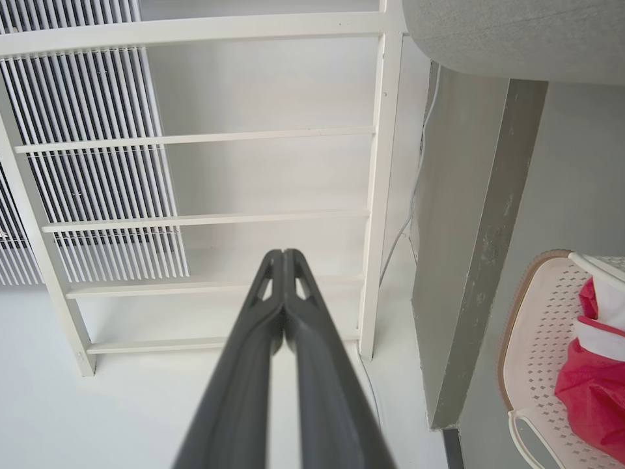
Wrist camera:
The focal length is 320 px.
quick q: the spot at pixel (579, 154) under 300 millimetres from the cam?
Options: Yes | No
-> No
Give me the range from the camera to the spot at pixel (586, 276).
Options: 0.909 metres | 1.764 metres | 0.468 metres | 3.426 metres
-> 0.468 metres
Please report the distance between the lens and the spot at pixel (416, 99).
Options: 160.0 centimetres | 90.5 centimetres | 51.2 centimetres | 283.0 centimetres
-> 90.5 centimetres
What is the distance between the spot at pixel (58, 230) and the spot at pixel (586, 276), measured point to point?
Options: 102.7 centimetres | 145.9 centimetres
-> 102.7 centimetres
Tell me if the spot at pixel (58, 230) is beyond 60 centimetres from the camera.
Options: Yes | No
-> Yes
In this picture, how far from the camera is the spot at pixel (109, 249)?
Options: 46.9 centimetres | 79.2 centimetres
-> 79.2 centimetres
